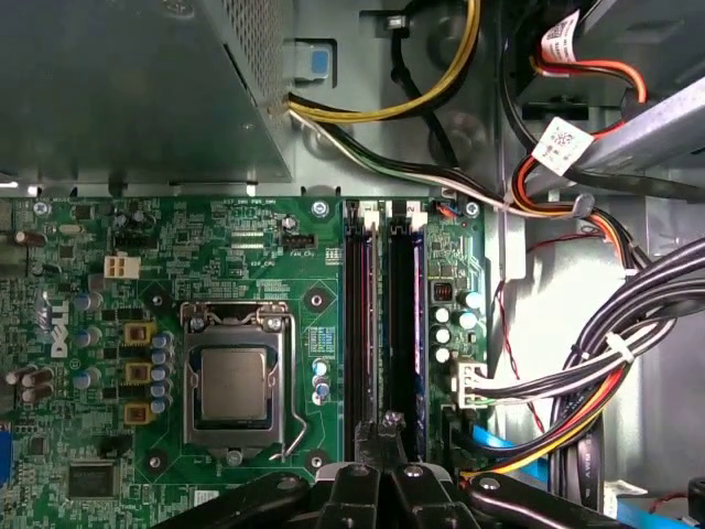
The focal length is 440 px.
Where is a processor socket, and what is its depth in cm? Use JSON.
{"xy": [234, 380], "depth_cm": 19.8}
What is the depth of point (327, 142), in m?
0.220
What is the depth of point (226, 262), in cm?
20.7
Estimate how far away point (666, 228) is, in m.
0.166
